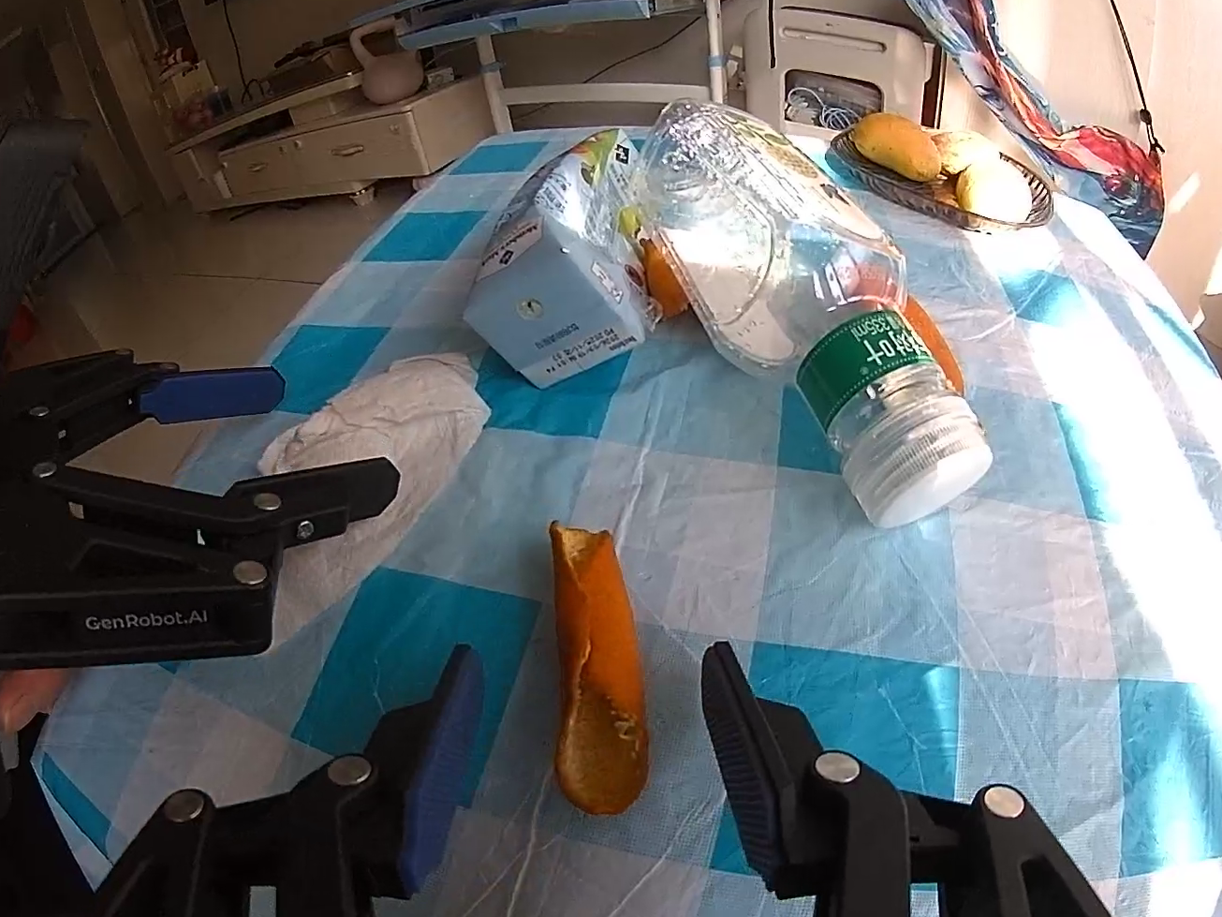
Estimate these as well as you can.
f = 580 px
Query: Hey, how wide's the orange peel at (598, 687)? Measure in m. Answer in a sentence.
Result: I'd estimate 0.018 meters.
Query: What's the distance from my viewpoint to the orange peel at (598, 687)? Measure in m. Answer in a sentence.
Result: It's 0.115 meters away.
